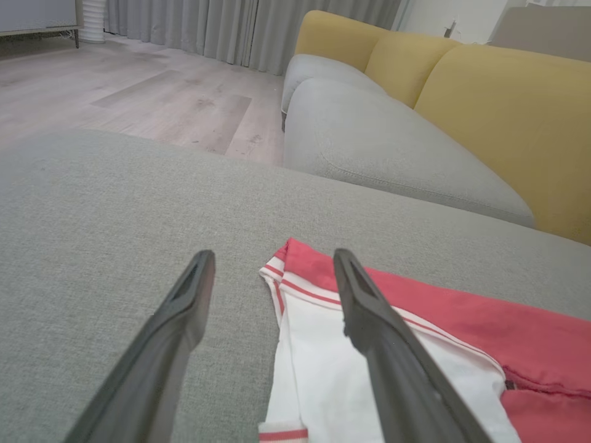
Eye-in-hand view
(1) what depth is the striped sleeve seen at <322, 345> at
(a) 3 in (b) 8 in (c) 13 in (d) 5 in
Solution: b
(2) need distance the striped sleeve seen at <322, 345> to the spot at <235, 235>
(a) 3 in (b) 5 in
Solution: b
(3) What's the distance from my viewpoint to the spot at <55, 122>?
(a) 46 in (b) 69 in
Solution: a
